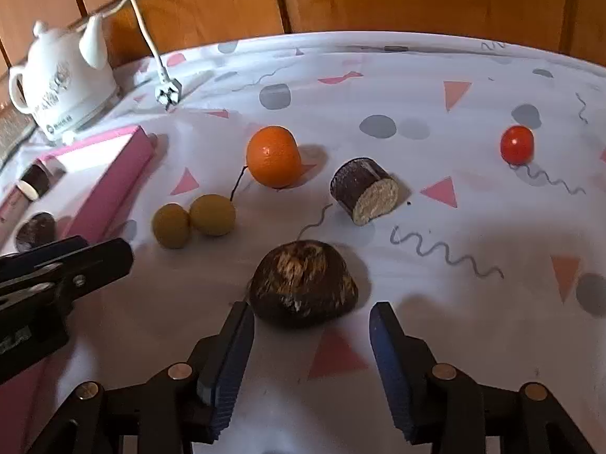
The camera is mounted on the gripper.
In normalised coordinates running from -1 at the right edge to +1 at the left edge, is the red tomato located at [517, 140]'s horizontal coordinate negative or positive? negative
To wedge a folded napkin into the gap between the red tomato located at [517, 140] and the cut dark cylinder located at [363, 187], which side of the cut dark cylinder located at [363, 187] should it go against, from the camera's view: right or left? right
If the photo were mistakenly rotated 180 degrees and then flipped top-to-bottom, which side of centre would the white patterned cloth located at [558, 237] be on, left or right? left
As a diptych made by cutting this image in two, which panel shows the part of the white patterned cloth located at [558, 237], right or left? right
